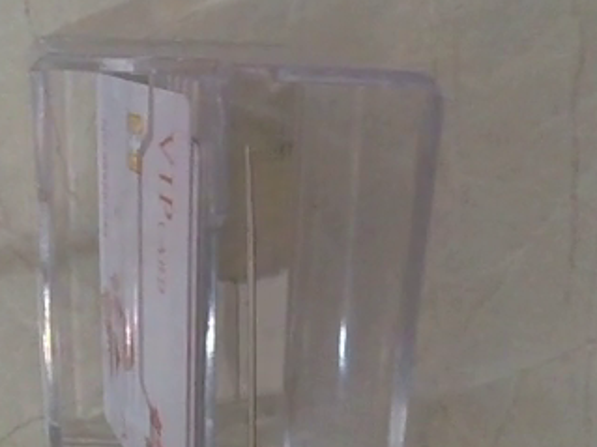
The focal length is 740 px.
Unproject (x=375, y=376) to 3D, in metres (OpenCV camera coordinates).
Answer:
(0.019, 0.038, 0.184)

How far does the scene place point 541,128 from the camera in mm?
171

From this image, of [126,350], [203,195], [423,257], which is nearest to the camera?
[203,195]

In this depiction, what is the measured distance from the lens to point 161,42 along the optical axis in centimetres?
16.6

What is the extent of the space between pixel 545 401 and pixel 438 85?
0.276ft

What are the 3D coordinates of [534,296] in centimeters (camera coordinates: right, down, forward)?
(5.6, 1.8, 18.1)

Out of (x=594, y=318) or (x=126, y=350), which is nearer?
(x=126, y=350)

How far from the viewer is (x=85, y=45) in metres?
0.166

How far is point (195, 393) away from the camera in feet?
0.415

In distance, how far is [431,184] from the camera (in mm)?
174

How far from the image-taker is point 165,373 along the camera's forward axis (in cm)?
13.7

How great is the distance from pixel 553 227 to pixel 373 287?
4.4 cm

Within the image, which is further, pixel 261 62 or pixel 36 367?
pixel 36 367

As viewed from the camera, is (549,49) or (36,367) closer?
(549,49)

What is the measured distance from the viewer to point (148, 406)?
0.148 metres

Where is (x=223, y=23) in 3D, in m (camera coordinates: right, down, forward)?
(-0.017, -0.045, 0.165)

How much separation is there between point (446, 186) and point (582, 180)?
31 millimetres

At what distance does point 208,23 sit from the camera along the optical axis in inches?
6.50

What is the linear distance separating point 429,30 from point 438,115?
0.74 inches

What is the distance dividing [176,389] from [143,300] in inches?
0.86

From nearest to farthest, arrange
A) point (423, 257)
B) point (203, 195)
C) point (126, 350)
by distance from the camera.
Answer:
point (203, 195), point (126, 350), point (423, 257)

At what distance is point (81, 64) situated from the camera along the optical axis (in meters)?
0.167

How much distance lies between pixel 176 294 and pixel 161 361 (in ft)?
0.059
